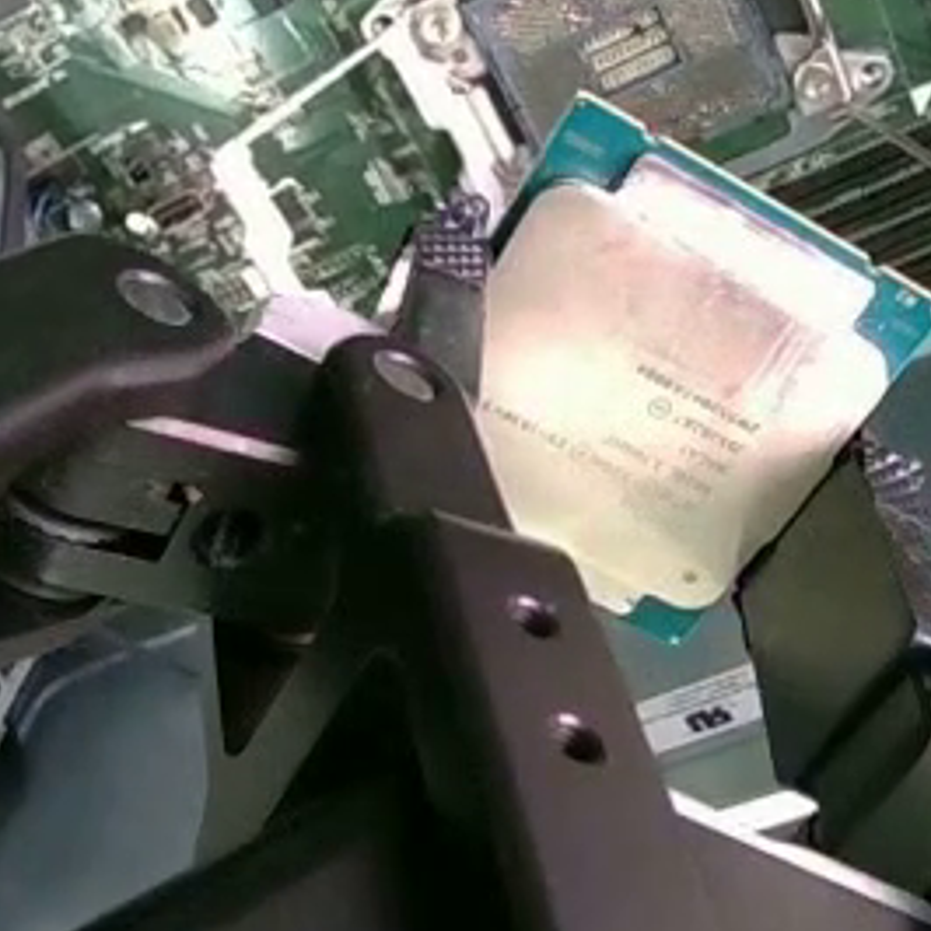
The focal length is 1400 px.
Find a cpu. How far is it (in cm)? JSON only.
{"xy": [670, 386], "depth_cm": 14.2}
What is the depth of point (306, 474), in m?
0.109
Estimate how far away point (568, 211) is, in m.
0.143
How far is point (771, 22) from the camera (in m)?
0.303
